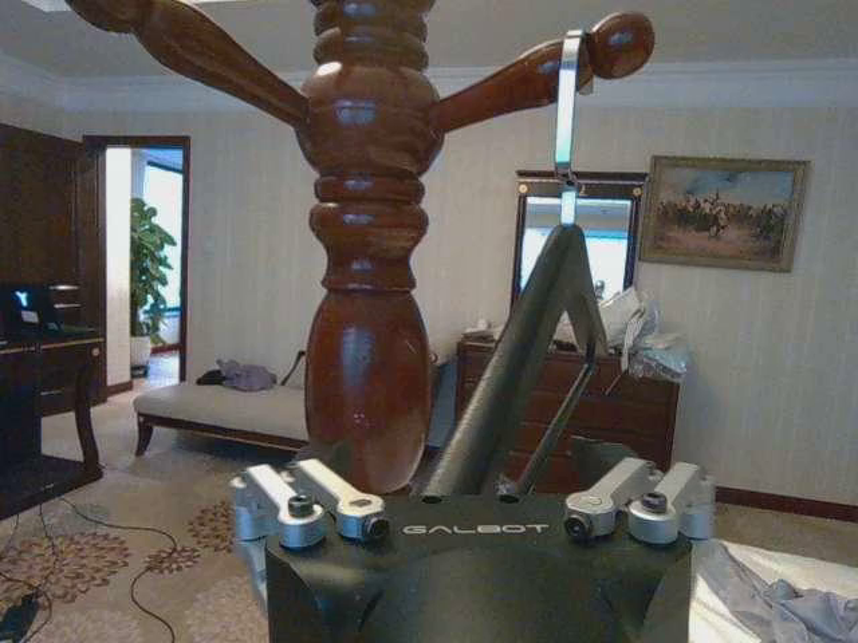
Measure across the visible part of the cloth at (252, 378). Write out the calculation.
Real size ≈ 33.6 cm
Opposite edges: (223, 372), (274, 383)
Size in the image = √((274 - 223)² + (383 - 372)²) = 52 px
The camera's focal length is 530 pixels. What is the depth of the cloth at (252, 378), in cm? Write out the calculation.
Depth = focal length × real size / size in the image = 530 × 33.6 / 52 = 342.5 cm
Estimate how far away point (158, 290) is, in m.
5.104
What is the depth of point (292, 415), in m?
3.007
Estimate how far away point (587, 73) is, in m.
0.259
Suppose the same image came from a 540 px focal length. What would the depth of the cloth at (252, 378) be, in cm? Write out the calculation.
Depth = focal length × real size / size in the image = 540 × 33.6 / 52 = 348.9 cm
